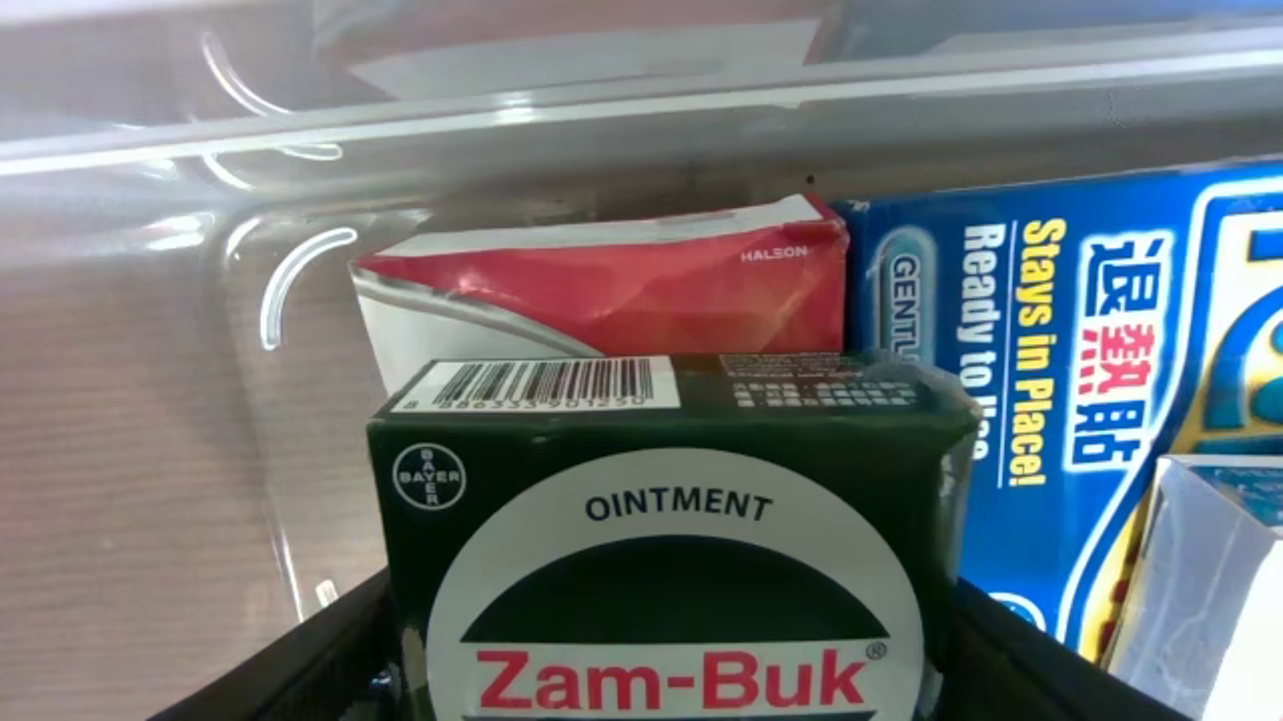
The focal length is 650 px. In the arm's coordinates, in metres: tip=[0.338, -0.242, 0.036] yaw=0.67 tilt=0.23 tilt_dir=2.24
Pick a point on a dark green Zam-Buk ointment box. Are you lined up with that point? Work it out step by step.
Dark green Zam-Buk ointment box: pixel (672, 541)
Where the gripper would land: (637, 592)
Offset right in the picture ≈ 0.004 m
Offset up in the picture ≈ 0.021 m
Picture right, in the arm's axes = (cos(yaw), sin(yaw)) = (cos(0.67), sin(0.67)) = (0.784, 0.621)
Picture up, in the arm's axes = (-sin(yaw), cos(yaw)) = (-0.621, 0.784)
Move = offset right * picture right + offset up * picture up = 0.004 * (0.784, 0.621) + 0.021 * (-0.621, 0.784) = (-0.010, 0.019) m
New position = tip + move = (0.338, -0.242) + (-0.010, 0.019) = (0.328, -0.223) m
Distance to move = sqrt((-0.010)^2 + 0.019^2) = 0.021 m
Lined up (within 0.02 m)? 0.021 >= 0.02, so no
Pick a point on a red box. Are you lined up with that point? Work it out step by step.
Red box: pixel (604, 291)
Where the gripper would land: (637, 592)
Offset right in the picture ≈ -0.005 m
Offset up in the picture ≈ 0.044 m
Picture right, in the arm's axes = (cos(yaw), sin(yaw)) = (cos(0.67), sin(0.67)) = (0.784, 0.621)
Picture up, in the arm's axes = (-sin(yaw), cos(yaw)) = (-0.621, 0.784)
Move = offset right * picture right + offset up * picture up = -0.005 * (0.784, 0.621) + 0.044 * (-0.621, 0.784) = (-0.031, 0.031) m
New position = tip + move = (0.338, -0.242) + (-0.031, 0.031) = (0.307, -0.211) m
Distance to move = sqrt((-0.031)^2 + 0.031^2) = 0.044 m
Lined up (within 0.02 m)? 0.044 >= 0.02, so no
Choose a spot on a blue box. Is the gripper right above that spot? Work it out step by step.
Blue box: pixel (1083, 403)
Where the gripper would land: (637, 592)
Offset right in the picture ≈ 0.067 m
Offset up in the picture ≈ 0.026 m
Picture right, in the arm's axes = (cos(yaw), sin(yaw)) = (cos(0.67), sin(0.67)) = (0.784, 0.621)
Picture up, in the arm's axes = (-sin(yaw), cos(yaw)) = (-0.621, 0.784)
Move = offset right * picture right + offset up * picture up = 0.067 * (0.784, 0.621) + 0.026 * (-0.621, 0.784) = (0.036, 0.062) m
New position = tip + move = (0.338, -0.242) + (0.036, 0.062) = (0.374, -0.180) m
Distance to move = sqrt(0.036^2 + 0.062^2) = 0.072 m
Lined up (within 0.02 m)? 0.072 >= 0.02, so no
